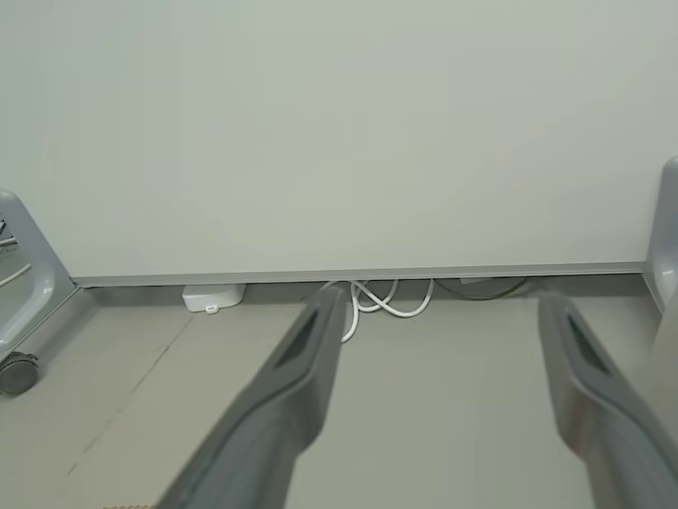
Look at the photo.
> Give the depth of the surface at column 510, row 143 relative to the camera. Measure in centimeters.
58 centimetres
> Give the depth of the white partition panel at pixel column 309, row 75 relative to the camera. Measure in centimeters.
60 centimetres
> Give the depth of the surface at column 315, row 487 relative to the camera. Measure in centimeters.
55 centimetres
